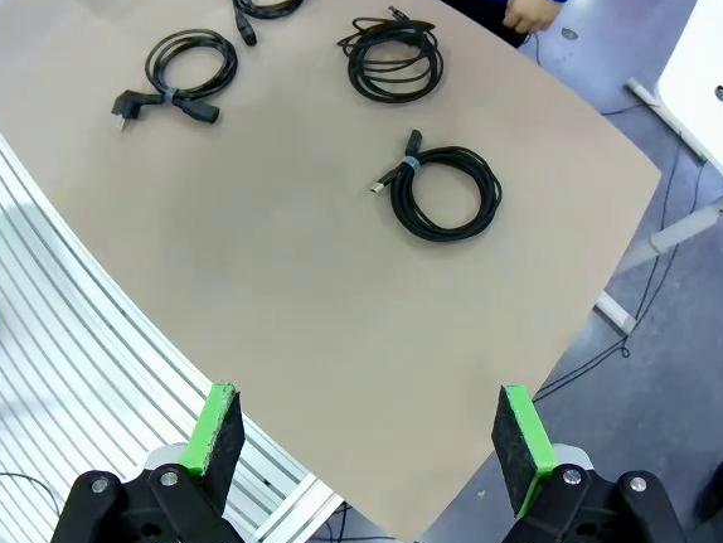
Query: I'd like the distance from the camera to the spot at (514, 200).
A) 359 mm
B) 525 mm
Result: B)
Query: What's the z-distance of the spot at (683, 149) from the camera?
A) 1672 mm
B) 938 mm
C) 295 mm
D) 526 mm
Result: A)
Query: what is distance of the spot at (318, 488) to the camera
A) 1768 mm
B) 1002 mm
C) 567 mm
D) 321 mm
Result: C)
Query: Tell me how far it is between the spot at (500, 166) and the spot at (155, 190).
A) 1841 mm
B) 880 mm
C) 421 mm
D) 3849 mm
Result: C)
Query: Find the distance between the spot at (500, 166) and the camera.
A) 1318 mm
B) 535 mm
C) 840 mm
D) 341 mm
Result: B)
Query: Please compute the straight-line distance between the spot at (514, 200) and the spot at (407, 246).
A) 546 mm
B) 283 mm
C) 76 mm
D) 147 mm
Result: D)
Query: I'd like the distance from the camera to the spot at (155, 190).
A) 505 mm
B) 345 mm
C) 738 mm
Result: A)
